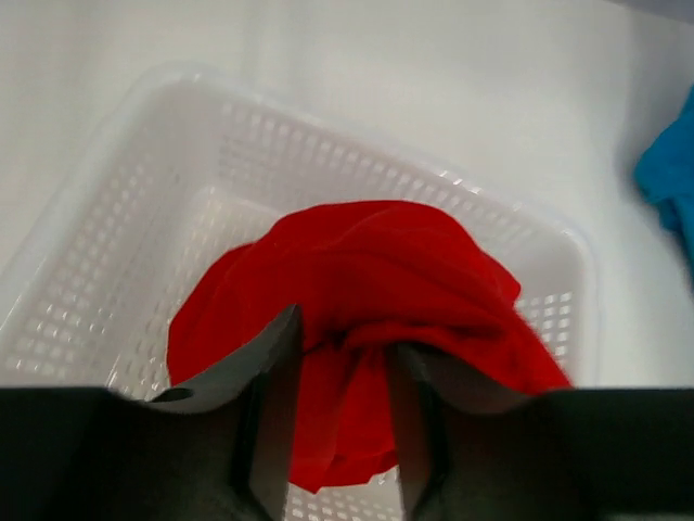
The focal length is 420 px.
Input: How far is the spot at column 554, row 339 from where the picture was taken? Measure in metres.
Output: Depth: 0.308 metres.
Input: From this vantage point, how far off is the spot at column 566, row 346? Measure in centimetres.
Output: Looks like 29.7 centimetres.
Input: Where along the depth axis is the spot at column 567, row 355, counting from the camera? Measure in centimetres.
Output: Close to 29.3 centimetres.
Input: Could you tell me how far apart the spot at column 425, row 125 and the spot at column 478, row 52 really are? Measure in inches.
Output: Straight line: 5.5 inches.
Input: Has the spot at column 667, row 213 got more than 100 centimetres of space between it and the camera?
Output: No.
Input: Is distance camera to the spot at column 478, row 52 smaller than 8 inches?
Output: No.
